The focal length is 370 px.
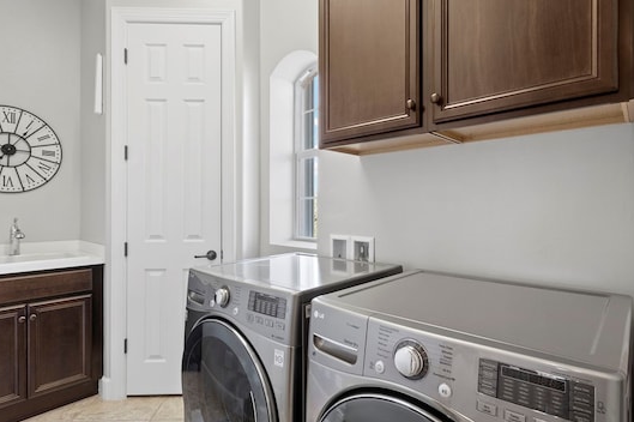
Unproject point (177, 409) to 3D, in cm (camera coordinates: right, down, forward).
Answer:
(-88, 126, 228)

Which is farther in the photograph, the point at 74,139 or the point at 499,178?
the point at 74,139

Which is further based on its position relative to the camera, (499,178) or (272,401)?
(499,178)

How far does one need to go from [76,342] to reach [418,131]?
2.48 meters

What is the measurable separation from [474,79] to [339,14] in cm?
63

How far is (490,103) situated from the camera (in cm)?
106

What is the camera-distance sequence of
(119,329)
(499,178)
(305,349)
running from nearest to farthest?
(305,349) → (499,178) → (119,329)

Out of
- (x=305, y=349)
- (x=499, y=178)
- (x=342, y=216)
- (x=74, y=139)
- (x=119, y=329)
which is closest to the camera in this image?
(x=305, y=349)

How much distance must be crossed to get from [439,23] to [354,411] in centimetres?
114

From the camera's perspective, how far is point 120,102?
7.91 ft

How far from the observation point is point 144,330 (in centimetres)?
242

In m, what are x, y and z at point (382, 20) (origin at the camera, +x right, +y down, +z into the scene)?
(0.23, -0.66, 1.29)

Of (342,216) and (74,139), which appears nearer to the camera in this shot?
(342,216)

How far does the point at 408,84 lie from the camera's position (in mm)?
1240

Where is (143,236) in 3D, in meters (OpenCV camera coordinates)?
(-1.17, 0.17, 2.43)

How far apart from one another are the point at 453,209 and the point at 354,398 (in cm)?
91

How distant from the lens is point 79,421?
84.3 inches

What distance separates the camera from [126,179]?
242 cm

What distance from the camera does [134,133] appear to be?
243cm

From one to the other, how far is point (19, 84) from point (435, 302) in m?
3.25

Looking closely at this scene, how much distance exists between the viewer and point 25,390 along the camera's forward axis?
84.0 inches

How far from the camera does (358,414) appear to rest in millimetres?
857

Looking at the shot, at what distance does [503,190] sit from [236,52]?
1.92m
